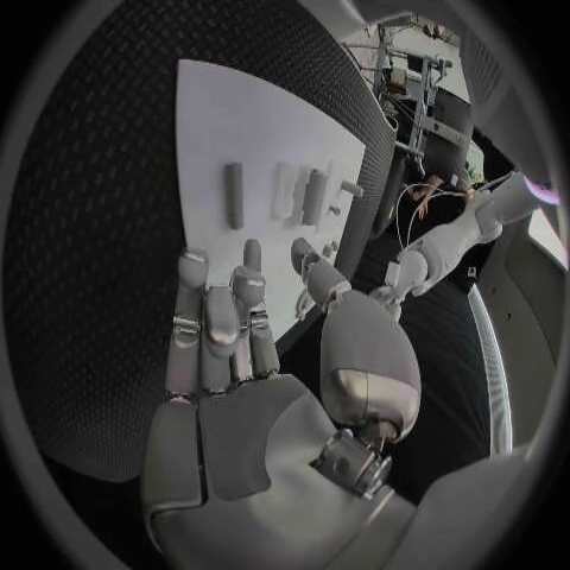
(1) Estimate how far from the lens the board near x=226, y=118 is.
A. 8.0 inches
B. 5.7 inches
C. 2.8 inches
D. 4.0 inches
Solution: D
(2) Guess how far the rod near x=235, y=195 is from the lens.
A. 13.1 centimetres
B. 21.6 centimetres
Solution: A
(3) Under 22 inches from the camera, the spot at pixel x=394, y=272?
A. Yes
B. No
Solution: A
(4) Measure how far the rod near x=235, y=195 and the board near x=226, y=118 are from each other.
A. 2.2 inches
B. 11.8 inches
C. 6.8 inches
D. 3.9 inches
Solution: A
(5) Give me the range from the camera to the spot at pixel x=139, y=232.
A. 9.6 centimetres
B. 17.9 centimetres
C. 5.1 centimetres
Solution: A
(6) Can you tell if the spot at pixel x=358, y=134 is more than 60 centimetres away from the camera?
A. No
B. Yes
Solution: A
